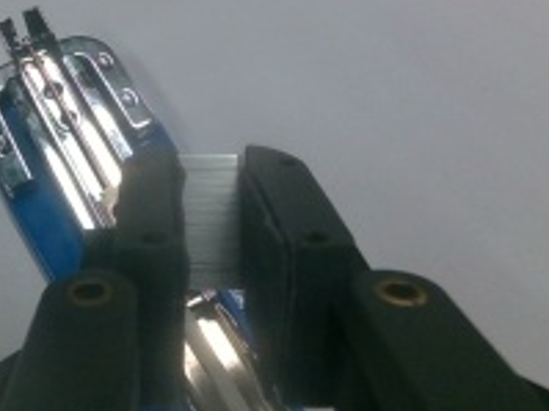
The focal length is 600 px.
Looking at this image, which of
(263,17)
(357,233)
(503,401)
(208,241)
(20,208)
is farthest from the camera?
(263,17)

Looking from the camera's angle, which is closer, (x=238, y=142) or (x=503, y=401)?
(x=503, y=401)

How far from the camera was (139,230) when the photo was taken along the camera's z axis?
0.08m

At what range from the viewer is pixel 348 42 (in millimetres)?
230

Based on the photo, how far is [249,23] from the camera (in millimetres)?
229

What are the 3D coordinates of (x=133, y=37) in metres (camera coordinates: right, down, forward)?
(-0.053, -0.064, 0.220)

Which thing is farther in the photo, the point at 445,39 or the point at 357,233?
the point at 445,39

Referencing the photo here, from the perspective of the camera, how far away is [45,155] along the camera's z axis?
0.17 metres

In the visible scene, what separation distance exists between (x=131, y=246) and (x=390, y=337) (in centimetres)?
3.2

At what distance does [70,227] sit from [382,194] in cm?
10.1

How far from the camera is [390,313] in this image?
7.2cm

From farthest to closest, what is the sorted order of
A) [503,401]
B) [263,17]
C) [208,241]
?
[263,17], [208,241], [503,401]

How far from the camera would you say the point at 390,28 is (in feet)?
0.77

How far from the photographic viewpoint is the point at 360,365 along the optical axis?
0.07 meters

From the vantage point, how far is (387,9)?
0.24m

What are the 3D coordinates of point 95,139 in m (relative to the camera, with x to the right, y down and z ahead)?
(-0.055, -0.020, 0.178)

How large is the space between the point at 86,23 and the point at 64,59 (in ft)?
0.13

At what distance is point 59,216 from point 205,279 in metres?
0.09

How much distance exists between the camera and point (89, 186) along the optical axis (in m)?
0.17

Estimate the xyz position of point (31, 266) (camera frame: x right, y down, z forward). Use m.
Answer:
(-0.076, 0.020, 0.179)

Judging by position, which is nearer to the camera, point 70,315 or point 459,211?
point 70,315

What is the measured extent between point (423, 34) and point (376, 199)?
0.239 feet
